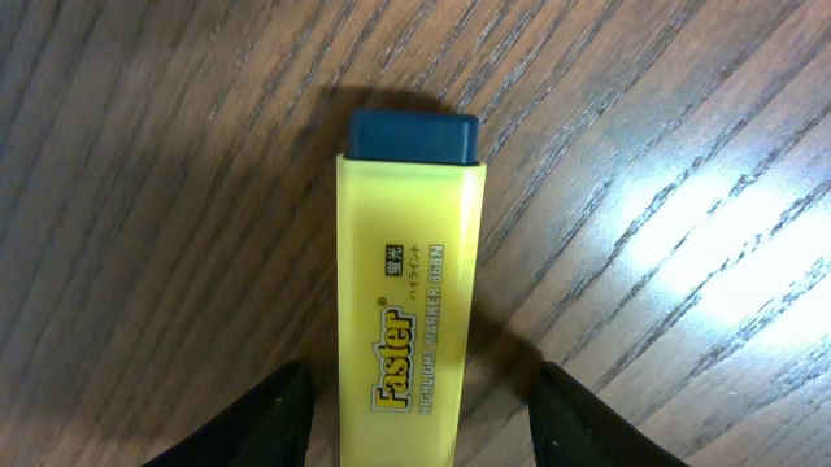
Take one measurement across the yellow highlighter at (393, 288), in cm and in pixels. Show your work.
Real size: about 2.4 cm
Edge pixels: (338, 288), (471, 288)
Size in pixels = 471 - 338 = 133 px
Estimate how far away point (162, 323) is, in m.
0.09
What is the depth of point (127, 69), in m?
0.08
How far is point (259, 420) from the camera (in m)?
0.07
